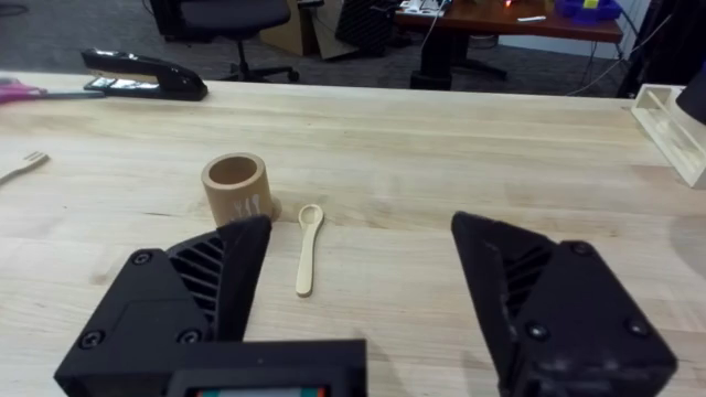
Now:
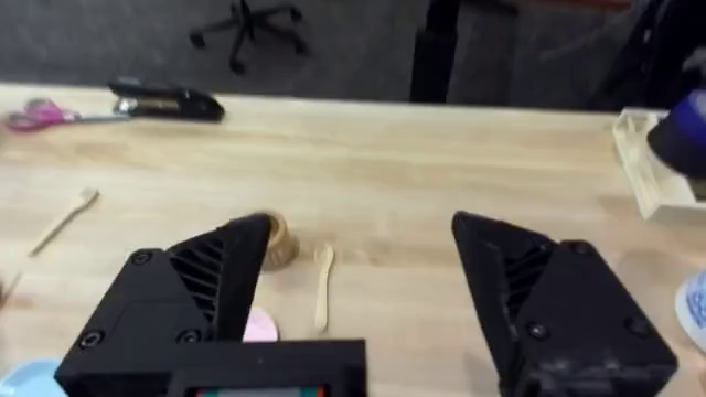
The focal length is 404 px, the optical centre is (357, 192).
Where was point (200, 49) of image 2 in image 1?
hidden
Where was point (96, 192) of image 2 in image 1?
[45, 156]
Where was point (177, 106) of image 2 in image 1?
[156, 84]
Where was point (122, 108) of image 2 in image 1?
[96, 84]
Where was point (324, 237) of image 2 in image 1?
[313, 200]
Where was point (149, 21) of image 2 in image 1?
hidden
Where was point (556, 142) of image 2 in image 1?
[572, 120]
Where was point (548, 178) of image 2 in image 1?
[569, 149]
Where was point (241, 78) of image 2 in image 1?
hidden
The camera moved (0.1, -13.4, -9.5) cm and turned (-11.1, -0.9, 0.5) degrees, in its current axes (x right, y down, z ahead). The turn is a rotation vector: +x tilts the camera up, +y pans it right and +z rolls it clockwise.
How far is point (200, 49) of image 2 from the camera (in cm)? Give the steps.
Match in image 1: hidden, so can't triangulate
Estimated depth ≈ 237.6 cm
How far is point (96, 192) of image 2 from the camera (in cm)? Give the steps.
Match in image 1: (45, 156)
Lens distortion: small
Without the rotation = (45, 156) rotated by (11.1, 0.9, -0.5) degrees = (43, 78)
Parallax in y = 78 − 192 = -114 px
Pixels from centre = 78 − 192 = -114 px
Depth = (focal length × move down − pixels from centre × move ahead) ÷ parallax = (404 × (-13.4) − (-114) × (-9.5)) ÷ (-114) = (-5413.6 − 1083) ÷ (-114) = -6496.6 ÷ (-114) = 57.0 cm
